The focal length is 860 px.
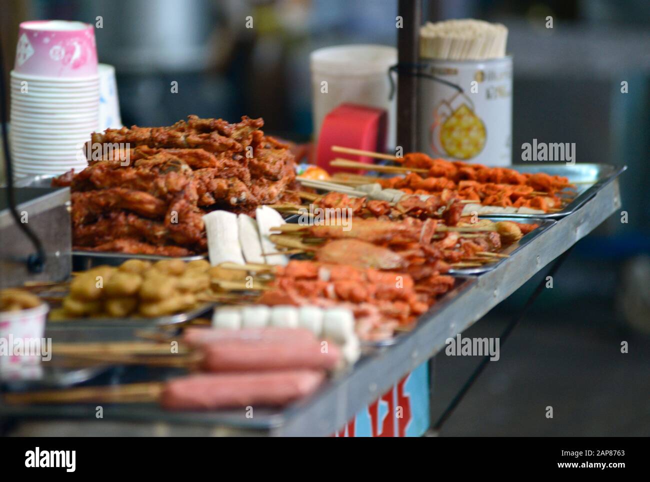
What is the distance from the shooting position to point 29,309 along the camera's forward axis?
186cm

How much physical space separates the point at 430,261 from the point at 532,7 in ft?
23.1

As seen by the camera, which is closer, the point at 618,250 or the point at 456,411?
the point at 456,411

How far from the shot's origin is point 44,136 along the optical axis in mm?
3115

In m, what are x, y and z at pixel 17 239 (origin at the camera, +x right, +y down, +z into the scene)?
(-0.78, 0.00, 2.19)

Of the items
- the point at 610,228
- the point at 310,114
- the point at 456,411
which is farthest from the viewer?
the point at 310,114

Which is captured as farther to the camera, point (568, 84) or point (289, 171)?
point (568, 84)

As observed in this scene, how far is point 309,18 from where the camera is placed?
30.3ft

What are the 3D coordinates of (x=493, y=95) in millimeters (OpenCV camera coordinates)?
(720, -620, 3689)

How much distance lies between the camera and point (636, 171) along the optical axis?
716 cm

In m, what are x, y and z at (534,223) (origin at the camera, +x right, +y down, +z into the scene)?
(0.69, -0.06, 2.84)

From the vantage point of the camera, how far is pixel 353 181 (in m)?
3.27

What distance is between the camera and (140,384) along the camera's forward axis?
170cm

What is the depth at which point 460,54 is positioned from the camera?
12.2ft

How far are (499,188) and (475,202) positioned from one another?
0.18m

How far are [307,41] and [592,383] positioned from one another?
14.9 feet

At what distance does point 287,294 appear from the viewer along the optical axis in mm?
2070

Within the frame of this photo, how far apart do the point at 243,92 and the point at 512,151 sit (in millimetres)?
3174

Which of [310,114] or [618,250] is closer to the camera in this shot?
[618,250]

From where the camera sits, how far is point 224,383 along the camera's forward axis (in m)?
1.63

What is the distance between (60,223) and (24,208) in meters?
0.21

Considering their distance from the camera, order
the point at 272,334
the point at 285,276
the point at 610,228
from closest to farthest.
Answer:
the point at 272,334 → the point at 285,276 → the point at 610,228

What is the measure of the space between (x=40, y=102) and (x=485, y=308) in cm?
176
